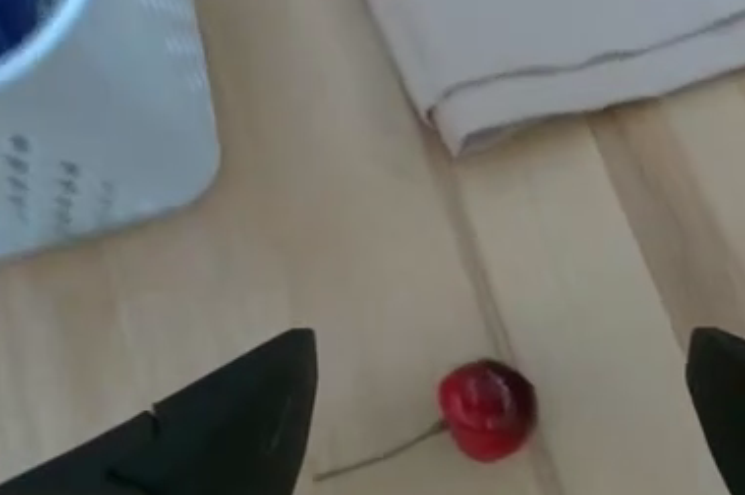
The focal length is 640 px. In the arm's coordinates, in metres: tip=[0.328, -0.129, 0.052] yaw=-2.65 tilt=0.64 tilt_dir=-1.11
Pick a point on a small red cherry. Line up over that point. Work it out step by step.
Small red cherry: at (488, 407)
Spot straight below the gripper: (491, 384)
Offset right in the image: about -0.001 m
Offset up in the image: about -0.005 m
Image right, in the arm's axes = (cos(yaw), sin(yaw)) = (cos(-2.65), sin(-2.65)) = (-0.882, -0.472)
Image up, in the arm's axes = (-sin(yaw), cos(yaw)) = (0.472, -0.882)
Move = offset right * image right + offset up * image up = -0.001 * (-0.882, -0.472) + (-0.005) * (0.472, -0.882) = (-0.001, 0.005) m
Goal = tip + move = (0.328, -0.129) + (-0.001, 0.005) = (0.327, -0.124) m
Length of the move = sqrt((-0.001)^2 + 0.005^2) = 0.005 m
Already lined up (within 0.02 m)? 0.005 < 0.02, so yes
